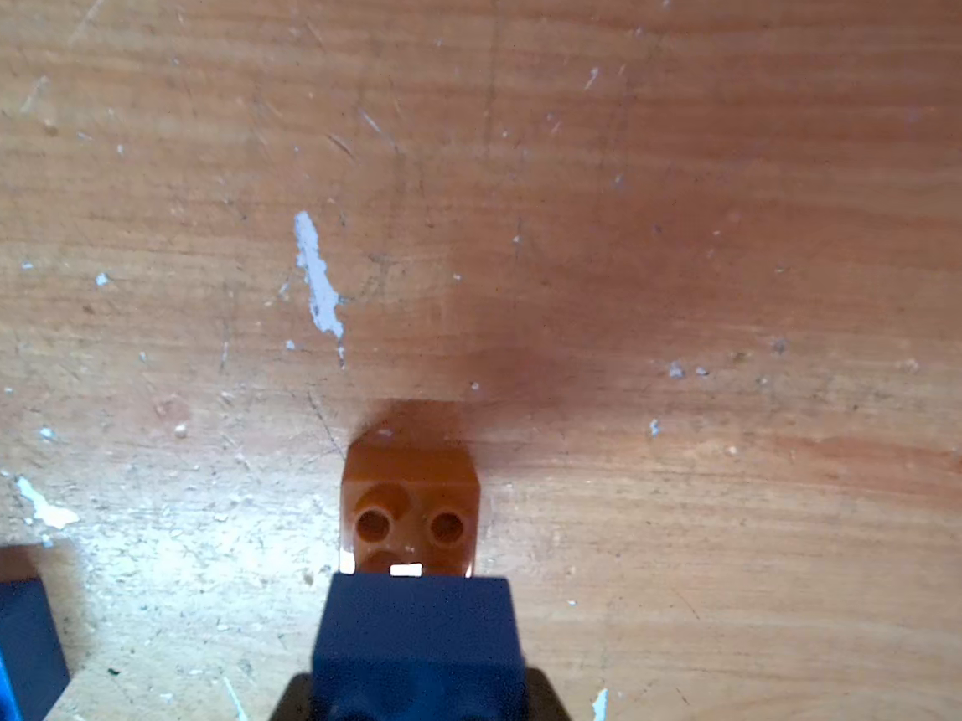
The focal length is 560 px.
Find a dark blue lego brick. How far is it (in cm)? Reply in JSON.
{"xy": [415, 653], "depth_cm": 8.3}
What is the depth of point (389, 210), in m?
0.13
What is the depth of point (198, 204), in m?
0.13
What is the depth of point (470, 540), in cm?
12.6
